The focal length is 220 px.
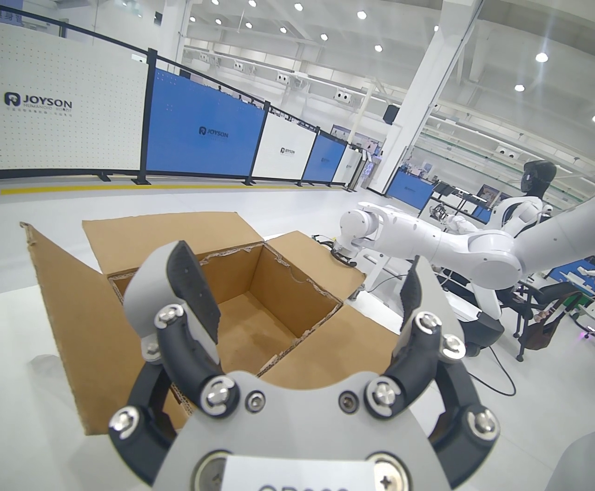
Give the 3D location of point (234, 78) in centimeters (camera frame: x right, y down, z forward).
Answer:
(-242.8, -580.3, 747.1)

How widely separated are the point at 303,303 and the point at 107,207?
2.008 meters

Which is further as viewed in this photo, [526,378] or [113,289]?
[526,378]

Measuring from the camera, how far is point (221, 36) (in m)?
7.320

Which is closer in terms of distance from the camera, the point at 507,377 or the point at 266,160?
the point at 507,377

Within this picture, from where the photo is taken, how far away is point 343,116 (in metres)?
7.644

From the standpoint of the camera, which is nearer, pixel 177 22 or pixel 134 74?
pixel 134 74

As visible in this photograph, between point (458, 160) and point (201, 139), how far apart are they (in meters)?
9.028

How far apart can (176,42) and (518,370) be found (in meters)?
9.775

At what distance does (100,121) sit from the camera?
172.5 cm

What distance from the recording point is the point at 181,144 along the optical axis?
2.389 m

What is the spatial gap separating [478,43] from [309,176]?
19.297 ft

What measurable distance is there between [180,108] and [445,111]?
866.8cm

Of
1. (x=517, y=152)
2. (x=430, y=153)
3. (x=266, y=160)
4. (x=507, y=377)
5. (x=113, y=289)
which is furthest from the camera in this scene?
(x=430, y=153)

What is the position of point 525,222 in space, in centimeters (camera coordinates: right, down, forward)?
(141.0, -14.5, 133.0)

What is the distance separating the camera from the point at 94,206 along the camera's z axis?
163.0 centimetres

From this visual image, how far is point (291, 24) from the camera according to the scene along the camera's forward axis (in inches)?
274.19

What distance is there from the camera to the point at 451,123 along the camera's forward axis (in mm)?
7474

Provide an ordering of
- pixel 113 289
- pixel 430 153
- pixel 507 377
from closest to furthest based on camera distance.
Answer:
pixel 113 289
pixel 507 377
pixel 430 153

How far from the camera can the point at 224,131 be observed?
8.900 feet

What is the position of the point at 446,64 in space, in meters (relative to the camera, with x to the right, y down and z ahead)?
(3.556, -4.511, 5.160)

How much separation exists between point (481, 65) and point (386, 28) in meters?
2.969

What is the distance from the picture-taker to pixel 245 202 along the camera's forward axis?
281.3 centimetres
